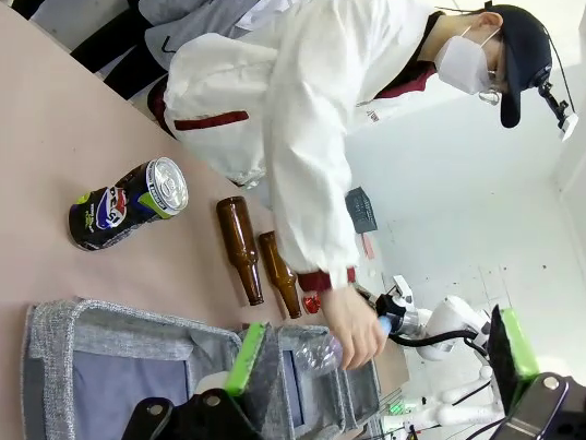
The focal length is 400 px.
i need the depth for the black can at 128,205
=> In this image, the depth of the black can at 128,205 is roughly 13.9 in.
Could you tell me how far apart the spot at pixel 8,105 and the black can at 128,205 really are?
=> In the real scene, the spot at pixel 8,105 and the black can at 128,205 are separated by 7.0 in, point to point.
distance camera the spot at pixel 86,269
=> From the viewpoint of this photo, the spot at pixel 86,269 is 15.3 in away.
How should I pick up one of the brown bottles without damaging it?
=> Grip it gently; glass can break.
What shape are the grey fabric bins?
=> They are rectangular boxes with open tops.
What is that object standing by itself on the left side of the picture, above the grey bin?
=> It is a black Pepsi drink can with green accents.
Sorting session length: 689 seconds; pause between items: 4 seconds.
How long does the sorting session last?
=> 689 seconds
